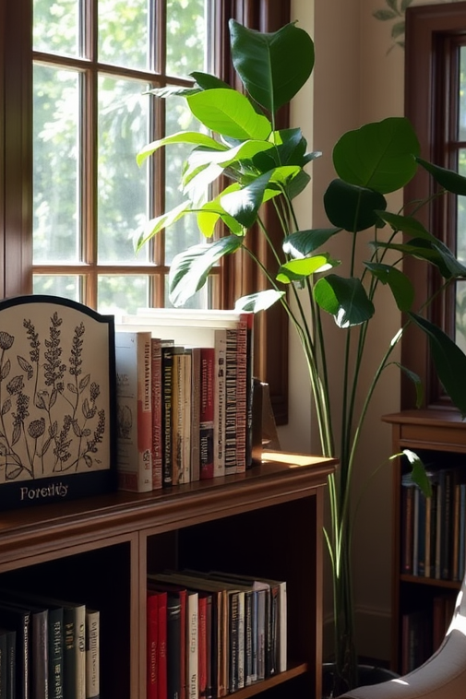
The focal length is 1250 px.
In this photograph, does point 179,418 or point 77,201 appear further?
point 77,201

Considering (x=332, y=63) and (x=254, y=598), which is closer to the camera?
(x=254, y=598)

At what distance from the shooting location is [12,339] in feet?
6.52

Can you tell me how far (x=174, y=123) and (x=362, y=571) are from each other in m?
1.56

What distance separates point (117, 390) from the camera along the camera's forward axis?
220 cm

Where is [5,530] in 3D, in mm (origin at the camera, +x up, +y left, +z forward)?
(-267, 334, 1834)

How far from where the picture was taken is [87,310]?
2.13 m

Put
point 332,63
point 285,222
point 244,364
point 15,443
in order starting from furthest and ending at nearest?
point 332,63
point 285,222
point 244,364
point 15,443

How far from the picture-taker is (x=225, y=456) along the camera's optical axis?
7.82 feet

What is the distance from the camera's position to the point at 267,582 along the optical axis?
2515 mm

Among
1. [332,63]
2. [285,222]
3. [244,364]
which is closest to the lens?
[244,364]

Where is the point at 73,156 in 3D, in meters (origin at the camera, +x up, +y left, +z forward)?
(0.44, 0.36, 2.81)

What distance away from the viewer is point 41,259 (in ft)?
8.95

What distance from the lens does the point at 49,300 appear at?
80.6 inches

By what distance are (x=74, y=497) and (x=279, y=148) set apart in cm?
96

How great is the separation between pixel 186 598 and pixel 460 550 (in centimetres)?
133

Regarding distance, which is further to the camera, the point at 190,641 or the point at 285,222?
the point at 285,222

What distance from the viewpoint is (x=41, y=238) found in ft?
8.91

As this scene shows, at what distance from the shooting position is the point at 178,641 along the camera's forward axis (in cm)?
224

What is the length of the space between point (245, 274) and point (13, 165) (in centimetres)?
105

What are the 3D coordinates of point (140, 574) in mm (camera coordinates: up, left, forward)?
(-379, 155, 2100)

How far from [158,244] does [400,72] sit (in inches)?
43.8

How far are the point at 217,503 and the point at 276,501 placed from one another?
0.21 meters
